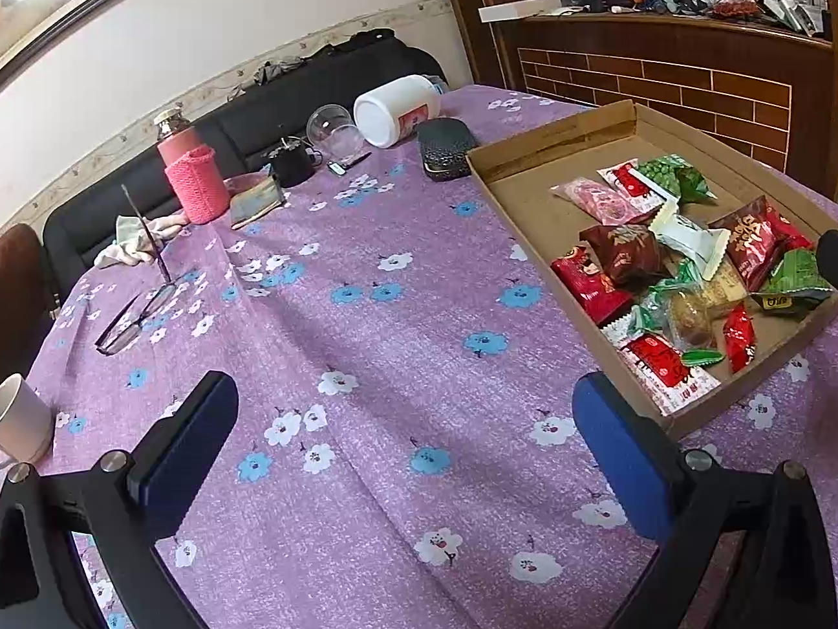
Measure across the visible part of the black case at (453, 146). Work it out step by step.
Real size ≈ 6.5 cm
Opposite edges: (419, 155), (477, 140)
Size in pixels = sqrt((477 - 419)^2 + (155 - 140)^2) = 60 px
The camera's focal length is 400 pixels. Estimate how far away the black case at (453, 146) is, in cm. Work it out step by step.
Distance from the camera = focal length * real size / size in pixels = 400 * 6.5 / 60 = 43.3 cm
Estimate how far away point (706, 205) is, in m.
0.251
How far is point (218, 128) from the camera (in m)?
1.365
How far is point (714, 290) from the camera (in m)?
0.181
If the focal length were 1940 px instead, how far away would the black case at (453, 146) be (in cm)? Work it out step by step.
Distance from the camera = focal length * real size / size in pixels = 1940 * 6.5 / 60 = 210.2 cm
